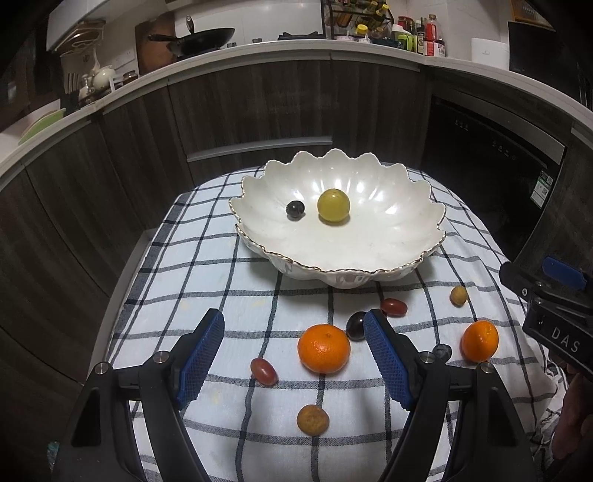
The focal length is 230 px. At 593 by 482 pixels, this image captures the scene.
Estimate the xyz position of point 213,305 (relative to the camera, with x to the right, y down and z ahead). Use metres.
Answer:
(-0.092, 0.060, 0.245)

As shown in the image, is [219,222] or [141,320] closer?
[141,320]

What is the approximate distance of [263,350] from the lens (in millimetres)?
206

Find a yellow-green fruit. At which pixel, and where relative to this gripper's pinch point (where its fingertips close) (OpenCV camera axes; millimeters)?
(333, 205), offset (55, -100, 174)

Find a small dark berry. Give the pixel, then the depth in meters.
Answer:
(295, 208), 0.325 meters

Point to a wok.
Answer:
(201, 38)

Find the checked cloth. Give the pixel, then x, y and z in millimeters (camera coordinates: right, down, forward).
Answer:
(207,266), at (-114, 19, 287)

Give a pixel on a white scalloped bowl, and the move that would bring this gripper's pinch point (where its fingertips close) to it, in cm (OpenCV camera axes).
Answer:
(393, 256), offset (12.7, -3.0, 13.9)

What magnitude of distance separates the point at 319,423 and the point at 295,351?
0.257ft

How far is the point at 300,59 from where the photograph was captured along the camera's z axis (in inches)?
21.95

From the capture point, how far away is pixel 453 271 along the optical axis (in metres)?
0.249

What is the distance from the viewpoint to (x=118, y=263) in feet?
2.601

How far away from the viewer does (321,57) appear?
1.814 feet

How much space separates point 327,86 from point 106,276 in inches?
44.05

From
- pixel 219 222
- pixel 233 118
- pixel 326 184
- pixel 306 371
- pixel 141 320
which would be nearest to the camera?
pixel 306 371

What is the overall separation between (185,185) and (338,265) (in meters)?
0.857

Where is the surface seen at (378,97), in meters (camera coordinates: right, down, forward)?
(0.315, -0.575, 0.658)

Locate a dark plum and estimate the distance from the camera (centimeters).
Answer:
[354,325], 20.0 centimeters

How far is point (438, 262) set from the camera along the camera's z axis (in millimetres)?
263

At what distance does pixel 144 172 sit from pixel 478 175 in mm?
1256

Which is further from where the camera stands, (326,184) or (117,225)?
(117,225)

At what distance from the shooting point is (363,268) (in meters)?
0.262

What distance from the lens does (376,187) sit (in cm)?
35.3
